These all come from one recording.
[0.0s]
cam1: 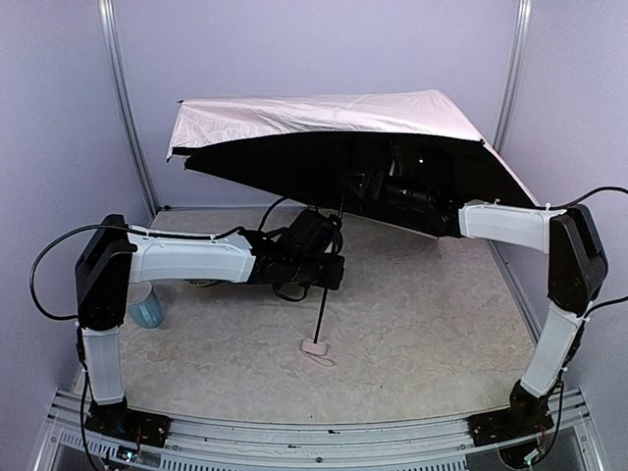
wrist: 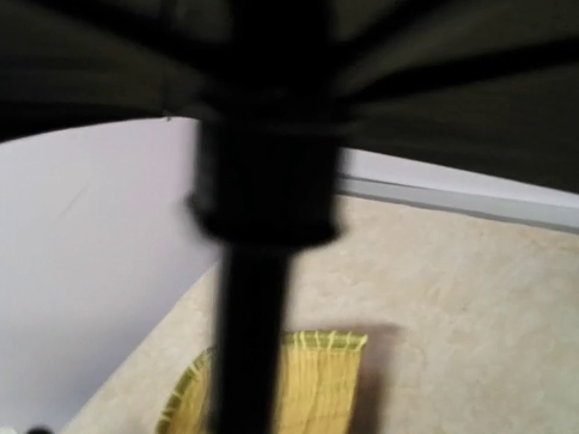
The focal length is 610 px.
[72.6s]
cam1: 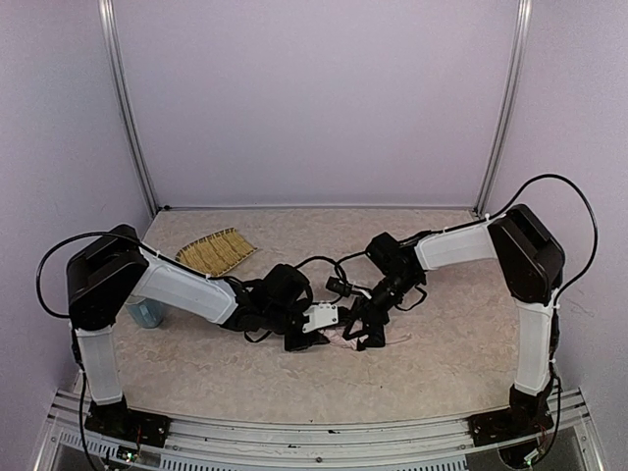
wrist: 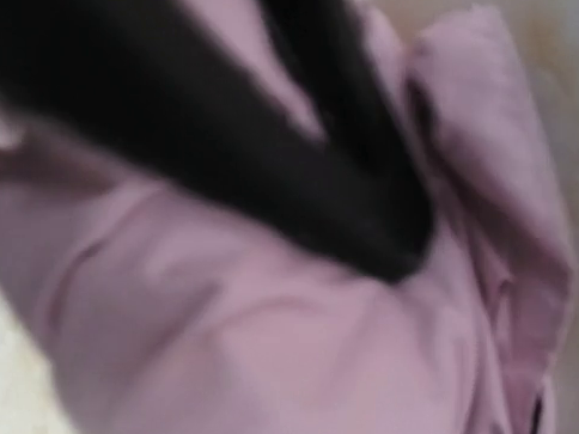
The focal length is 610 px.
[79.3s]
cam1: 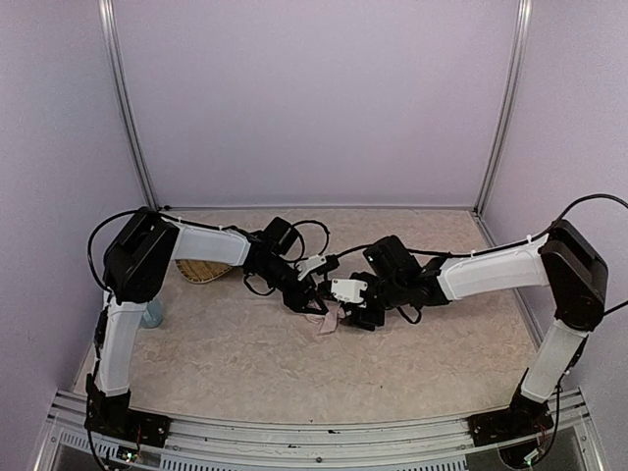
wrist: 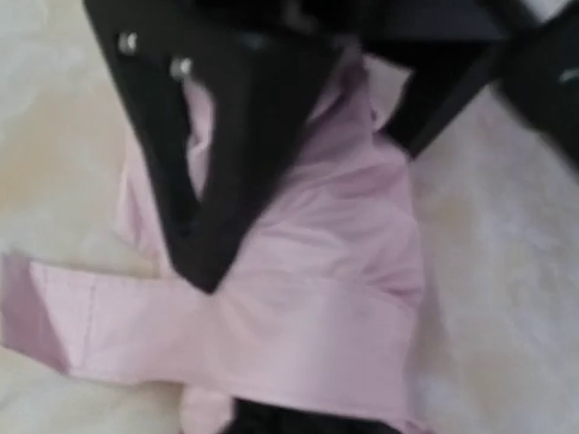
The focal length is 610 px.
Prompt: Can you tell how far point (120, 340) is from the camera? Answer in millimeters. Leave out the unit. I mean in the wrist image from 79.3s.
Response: 170

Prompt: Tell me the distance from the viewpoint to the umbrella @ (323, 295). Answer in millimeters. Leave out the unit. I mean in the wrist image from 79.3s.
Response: 138

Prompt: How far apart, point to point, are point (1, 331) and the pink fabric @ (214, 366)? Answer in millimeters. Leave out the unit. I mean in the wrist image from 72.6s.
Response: 144

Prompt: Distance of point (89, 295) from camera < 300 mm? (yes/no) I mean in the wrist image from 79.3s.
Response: yes

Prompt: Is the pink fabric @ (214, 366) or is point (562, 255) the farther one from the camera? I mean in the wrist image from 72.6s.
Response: point (562, 255)

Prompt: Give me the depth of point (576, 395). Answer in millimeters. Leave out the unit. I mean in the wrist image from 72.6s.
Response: 95

